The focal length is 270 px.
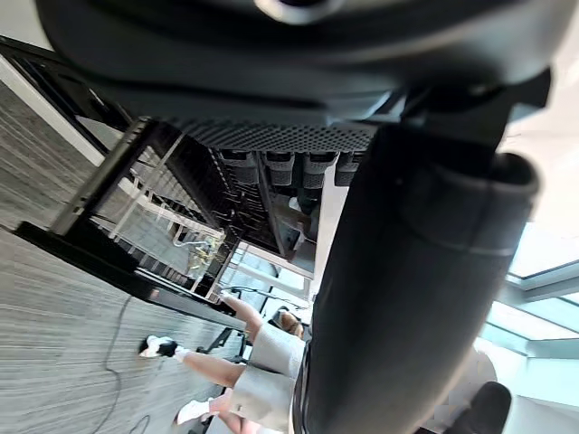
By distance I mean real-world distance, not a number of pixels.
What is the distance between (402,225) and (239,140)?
2.25 inches

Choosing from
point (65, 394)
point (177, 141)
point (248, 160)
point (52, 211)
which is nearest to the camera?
point (248, 160)

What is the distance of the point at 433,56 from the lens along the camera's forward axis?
0.039m

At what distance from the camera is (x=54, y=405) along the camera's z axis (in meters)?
1.013

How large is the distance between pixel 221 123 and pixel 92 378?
1.587 m

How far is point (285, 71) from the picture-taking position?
4.1 centimetres

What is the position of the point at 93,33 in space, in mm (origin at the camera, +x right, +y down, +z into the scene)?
(-31, -29, 38)

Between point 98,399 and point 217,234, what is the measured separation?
1158mm

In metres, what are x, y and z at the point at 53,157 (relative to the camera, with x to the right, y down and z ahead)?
(-0.677, -0.197, 0.714)

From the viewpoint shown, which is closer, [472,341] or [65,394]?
[472,341]

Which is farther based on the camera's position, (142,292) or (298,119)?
(142,292)

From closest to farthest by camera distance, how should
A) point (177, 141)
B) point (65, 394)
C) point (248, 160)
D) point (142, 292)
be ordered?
point (248, 160), point (142, 292), point (177, 141), point (65, 394)

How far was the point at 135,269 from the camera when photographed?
33.9 centimetres

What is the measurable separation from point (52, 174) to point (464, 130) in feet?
3.280

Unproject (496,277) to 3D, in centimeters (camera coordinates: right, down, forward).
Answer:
(3.2, 0.8, 4.6)

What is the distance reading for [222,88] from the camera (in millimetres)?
44

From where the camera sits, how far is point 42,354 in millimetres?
893

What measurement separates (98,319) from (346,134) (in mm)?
1377

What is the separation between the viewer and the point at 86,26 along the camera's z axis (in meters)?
0.037

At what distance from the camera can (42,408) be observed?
95.8 cm

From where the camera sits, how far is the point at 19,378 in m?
0.832

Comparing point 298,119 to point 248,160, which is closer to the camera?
point 298,119
